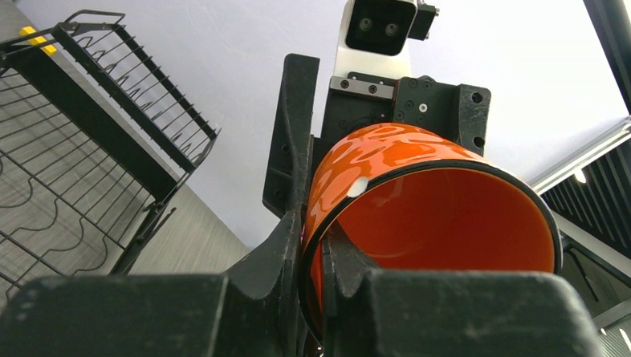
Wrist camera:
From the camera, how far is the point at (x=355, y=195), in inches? 4.3
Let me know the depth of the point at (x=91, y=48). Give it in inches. 27.1
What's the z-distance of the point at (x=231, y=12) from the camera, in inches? 27.2
